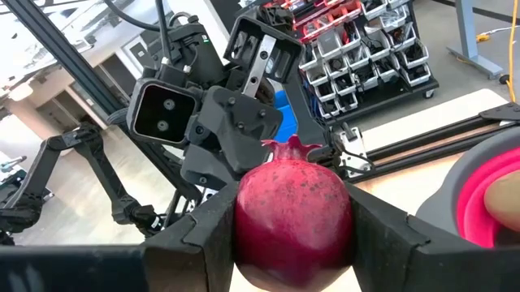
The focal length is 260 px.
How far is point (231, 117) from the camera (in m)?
0.185
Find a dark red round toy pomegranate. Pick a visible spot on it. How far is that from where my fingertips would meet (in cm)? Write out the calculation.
Where the fingertips would meet: at (286, 191), depth ≈ 10.9 cm
Dark red round toy pomegranate: at (293, 219), depth ≈ 8.3 cm
Forward = object depth - fingertip depth = 8.3 - 10.9 = -2.6 cm
Right of the fingertips ≈ 0.0 cm
Down from the fingertips ≈ 0.4 cm
Straight-line distance = √(forward² + right² + down²) = √((-2.6)² + 0.0² + 0.4²) = 2.6 cm
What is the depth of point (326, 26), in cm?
194.9
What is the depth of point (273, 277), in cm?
8.5
